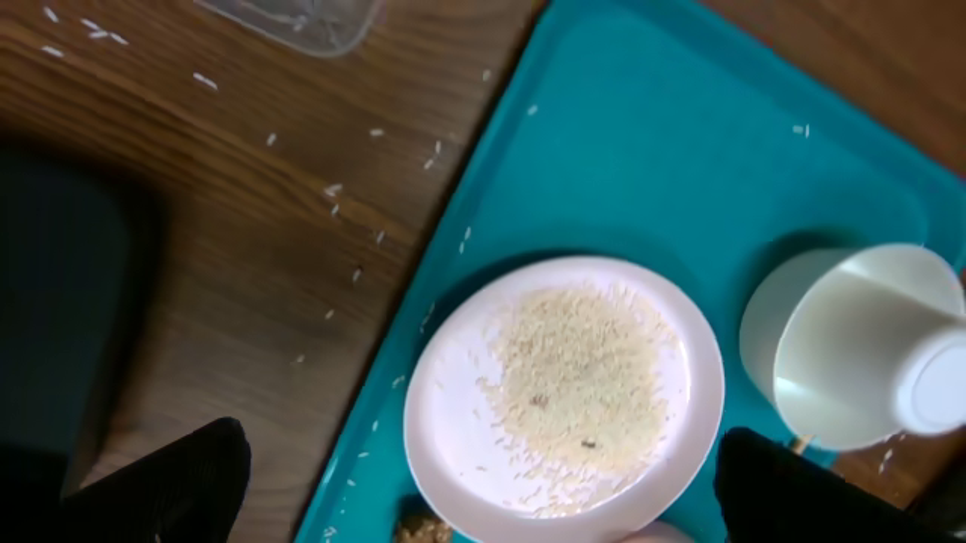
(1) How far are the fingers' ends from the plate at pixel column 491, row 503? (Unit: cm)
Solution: 23.0 cm
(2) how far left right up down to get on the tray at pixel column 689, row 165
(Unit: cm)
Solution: Right by 11.5 cm / up by 0.6 cm
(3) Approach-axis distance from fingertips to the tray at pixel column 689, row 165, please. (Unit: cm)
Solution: 20.2 cm
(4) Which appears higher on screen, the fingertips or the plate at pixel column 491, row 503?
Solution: The fingertips
